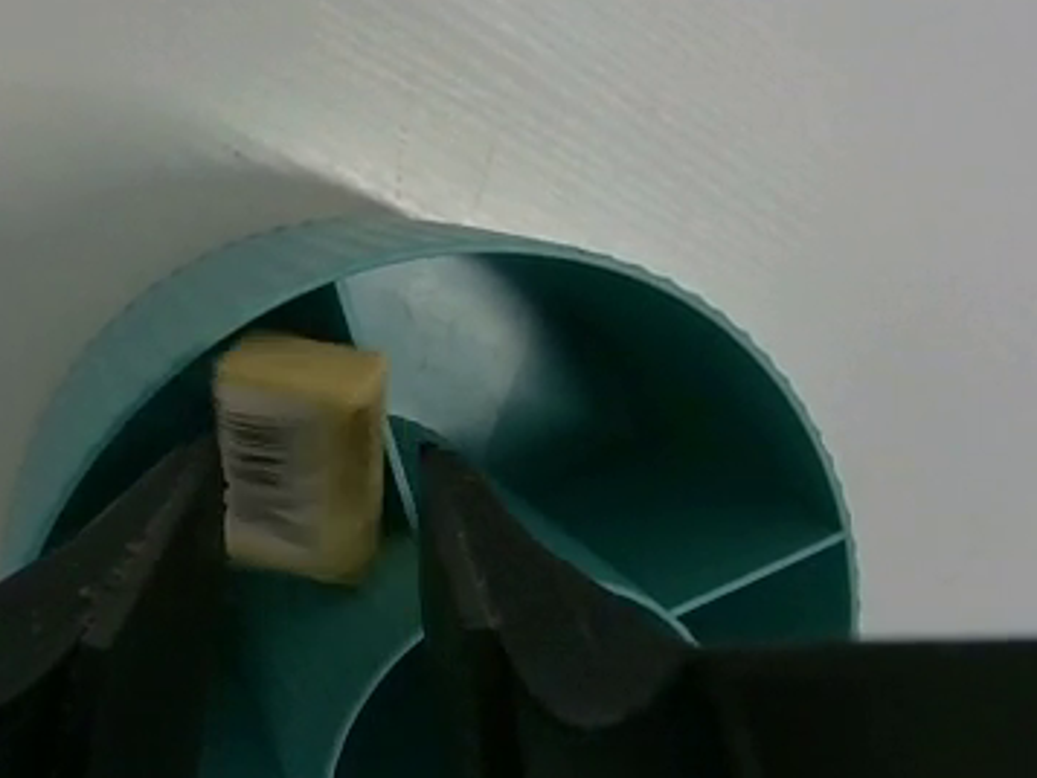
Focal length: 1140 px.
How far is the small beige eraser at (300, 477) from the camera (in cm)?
16.8
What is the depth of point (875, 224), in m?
0.30
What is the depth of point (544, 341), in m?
0.25
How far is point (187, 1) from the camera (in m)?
0.24
